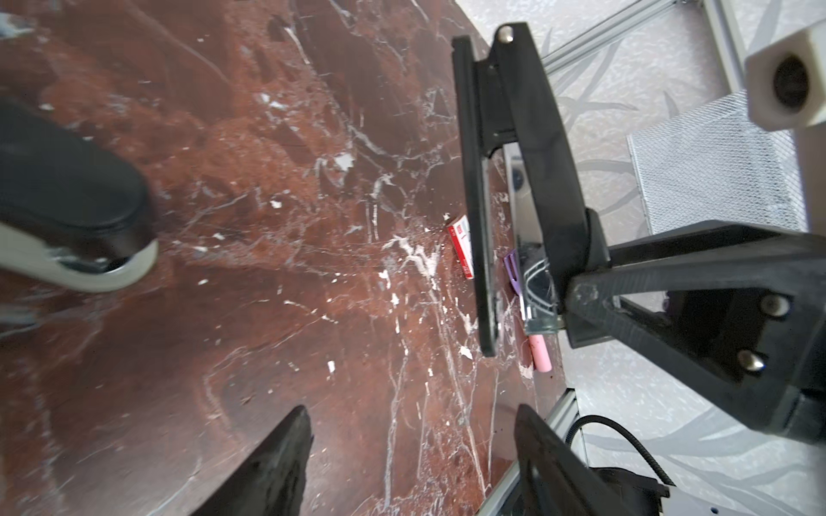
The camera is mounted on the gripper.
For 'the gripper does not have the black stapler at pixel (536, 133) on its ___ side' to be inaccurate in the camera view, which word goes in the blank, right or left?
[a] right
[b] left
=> [a] right
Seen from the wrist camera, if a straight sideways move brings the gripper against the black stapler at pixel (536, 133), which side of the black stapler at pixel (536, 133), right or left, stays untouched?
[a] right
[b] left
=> [a] right
